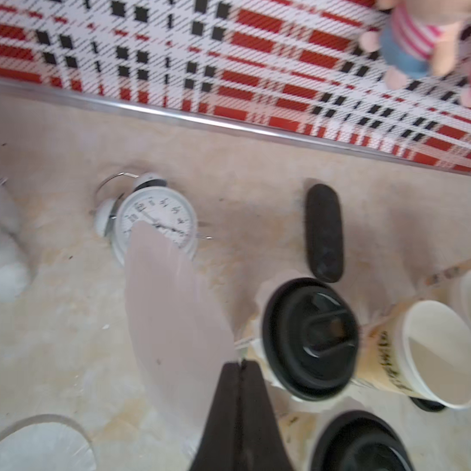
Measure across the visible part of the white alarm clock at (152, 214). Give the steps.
True span ≈ 12.5 cm
Edges: (94, 220), (194, 211)
Apparent span = sqrt((194 - 94)^2 + (220 - 211)^2) = 100 px
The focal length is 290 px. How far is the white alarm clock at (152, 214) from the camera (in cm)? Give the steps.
Distance = focal length * true span / apparent span = 290 * 12.5 / 100 = 36.2 cm
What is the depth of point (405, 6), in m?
0.344
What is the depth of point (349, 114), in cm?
59.4
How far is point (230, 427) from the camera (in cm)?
6.7
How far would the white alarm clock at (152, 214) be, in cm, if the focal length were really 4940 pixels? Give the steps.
Distance = focal length * true span / apparent span = 4940 * 12.5 / 100 = 617.5 cm
